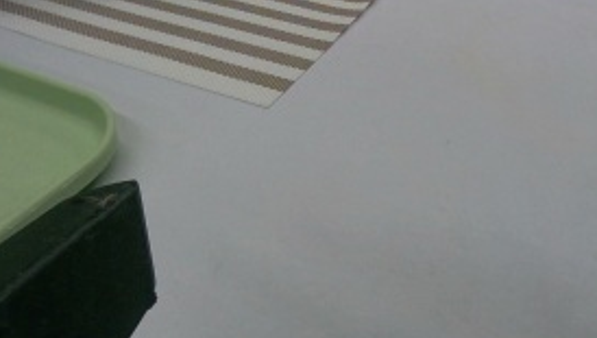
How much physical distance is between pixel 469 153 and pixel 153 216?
127 millimetres

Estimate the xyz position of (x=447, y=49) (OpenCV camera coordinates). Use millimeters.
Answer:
(84, -67, 263)

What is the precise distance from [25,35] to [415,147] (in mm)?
220

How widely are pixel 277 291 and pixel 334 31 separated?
0.584ft

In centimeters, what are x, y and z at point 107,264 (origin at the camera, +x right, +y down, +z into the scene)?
(-2.8, 1.4, 7.2)

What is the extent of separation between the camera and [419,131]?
207 mm

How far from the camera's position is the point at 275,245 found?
0.531 feet

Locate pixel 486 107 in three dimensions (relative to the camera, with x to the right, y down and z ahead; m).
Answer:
(0.090, -0.029, 0.220)

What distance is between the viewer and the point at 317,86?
23.7 cm

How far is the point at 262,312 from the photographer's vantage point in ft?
0.465

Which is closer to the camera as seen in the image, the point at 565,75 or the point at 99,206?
the point at 99,206

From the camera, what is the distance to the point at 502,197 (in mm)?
174

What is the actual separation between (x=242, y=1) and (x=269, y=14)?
25mm

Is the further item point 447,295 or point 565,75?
point 565,75

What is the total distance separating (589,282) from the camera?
5.62 inches

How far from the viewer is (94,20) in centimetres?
29.0

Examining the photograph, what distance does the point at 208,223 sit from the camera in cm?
17.1

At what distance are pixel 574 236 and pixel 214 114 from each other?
15.6 cm

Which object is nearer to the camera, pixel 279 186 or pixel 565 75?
pixel 279 186

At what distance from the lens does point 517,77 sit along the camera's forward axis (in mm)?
239

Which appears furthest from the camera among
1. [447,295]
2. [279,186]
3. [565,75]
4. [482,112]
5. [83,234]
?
[565,75]

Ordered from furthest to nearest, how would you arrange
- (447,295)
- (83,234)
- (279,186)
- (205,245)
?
1. (279,186)
2. (205,245)
3. (447,295)
4. (83,234)

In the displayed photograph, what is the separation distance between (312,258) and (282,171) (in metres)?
0.046
